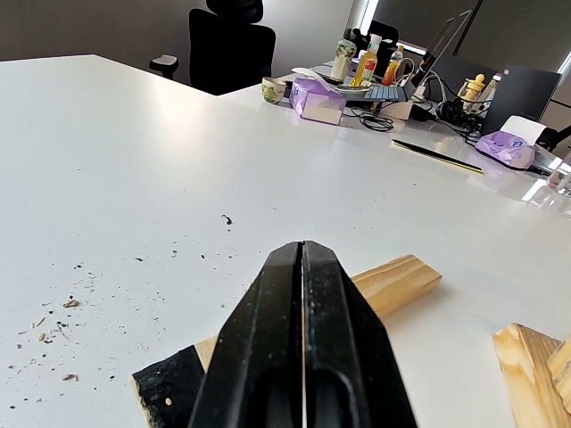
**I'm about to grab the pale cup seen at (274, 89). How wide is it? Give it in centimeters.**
5.2 cm

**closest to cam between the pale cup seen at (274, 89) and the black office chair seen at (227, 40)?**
the pale cup

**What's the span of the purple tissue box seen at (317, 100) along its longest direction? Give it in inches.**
5.3 in

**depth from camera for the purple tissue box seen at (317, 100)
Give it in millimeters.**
579 mm

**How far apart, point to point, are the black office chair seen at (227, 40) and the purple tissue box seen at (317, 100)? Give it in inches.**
48.3 in

